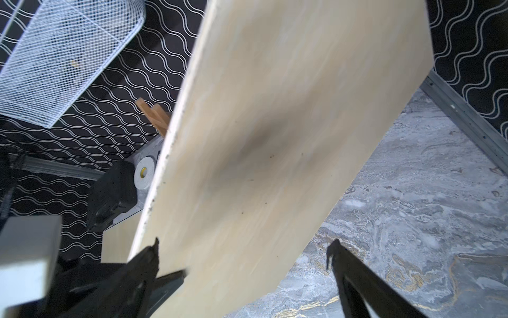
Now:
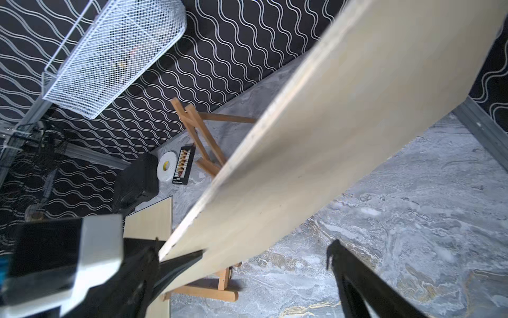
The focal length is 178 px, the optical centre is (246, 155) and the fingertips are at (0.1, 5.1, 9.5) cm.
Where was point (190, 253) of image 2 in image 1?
[166, 274]
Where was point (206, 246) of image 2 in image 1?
[185, 264]
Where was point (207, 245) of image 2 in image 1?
[186, 263]
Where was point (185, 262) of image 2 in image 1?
[160, 285]
